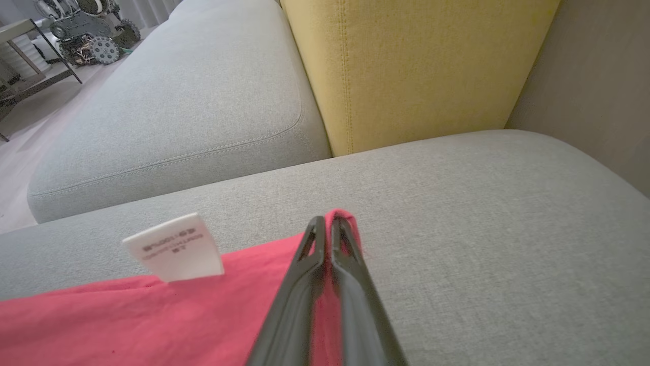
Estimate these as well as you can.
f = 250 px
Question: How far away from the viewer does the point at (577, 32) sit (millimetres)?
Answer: about 291 mm

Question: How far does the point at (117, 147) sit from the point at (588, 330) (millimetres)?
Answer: about 617 mm

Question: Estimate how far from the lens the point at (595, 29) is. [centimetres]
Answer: about 27.2 cm

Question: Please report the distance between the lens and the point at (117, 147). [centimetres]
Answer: about 42.1 cm

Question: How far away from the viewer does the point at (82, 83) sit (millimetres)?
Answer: about 1793 mm

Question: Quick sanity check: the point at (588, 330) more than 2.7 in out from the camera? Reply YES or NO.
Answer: YES

